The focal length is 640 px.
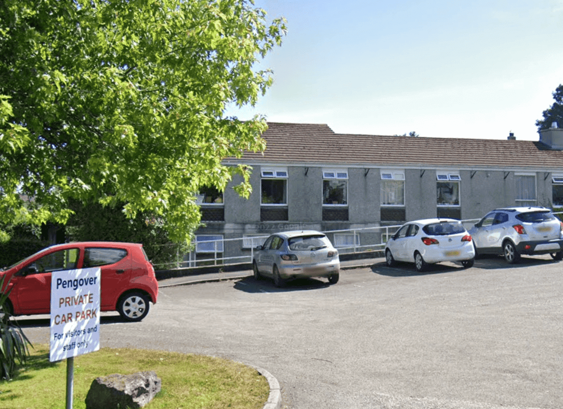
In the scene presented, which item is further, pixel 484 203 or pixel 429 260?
pixel 484 203

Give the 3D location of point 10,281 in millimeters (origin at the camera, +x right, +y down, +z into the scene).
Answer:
(-5172, 1464, 12612)

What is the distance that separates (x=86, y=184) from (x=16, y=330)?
269cm

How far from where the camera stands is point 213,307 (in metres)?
14.9

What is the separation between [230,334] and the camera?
11323 mm

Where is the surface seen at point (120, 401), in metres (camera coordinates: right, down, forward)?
(-1.67, 2.03, 6.89)

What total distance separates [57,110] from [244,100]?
9.92 feet

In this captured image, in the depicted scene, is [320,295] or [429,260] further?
[429,260]

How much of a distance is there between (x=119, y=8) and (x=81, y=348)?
4.30 m

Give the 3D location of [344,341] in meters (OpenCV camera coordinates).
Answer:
(1.00, 2.15, 10.23)

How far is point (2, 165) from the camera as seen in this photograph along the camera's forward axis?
7.66 meters

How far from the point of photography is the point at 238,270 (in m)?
22.1

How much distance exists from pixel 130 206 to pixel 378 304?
7.28m

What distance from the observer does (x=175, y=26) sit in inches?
347

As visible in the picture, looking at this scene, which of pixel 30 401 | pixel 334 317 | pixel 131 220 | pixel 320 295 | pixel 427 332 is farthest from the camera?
pixel 131 220

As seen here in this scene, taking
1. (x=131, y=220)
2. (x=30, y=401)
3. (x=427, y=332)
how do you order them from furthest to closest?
(x=131, y=220)
(x=427, y=332)
(x=30, y=401)

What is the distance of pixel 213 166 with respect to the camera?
8.67 meters

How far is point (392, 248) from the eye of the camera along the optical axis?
21.3m

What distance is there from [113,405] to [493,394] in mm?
4052

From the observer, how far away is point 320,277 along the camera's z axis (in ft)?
62.1

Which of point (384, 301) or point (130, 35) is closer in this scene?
point (130, 35)

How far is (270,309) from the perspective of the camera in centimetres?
1406

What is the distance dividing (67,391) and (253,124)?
512 cm
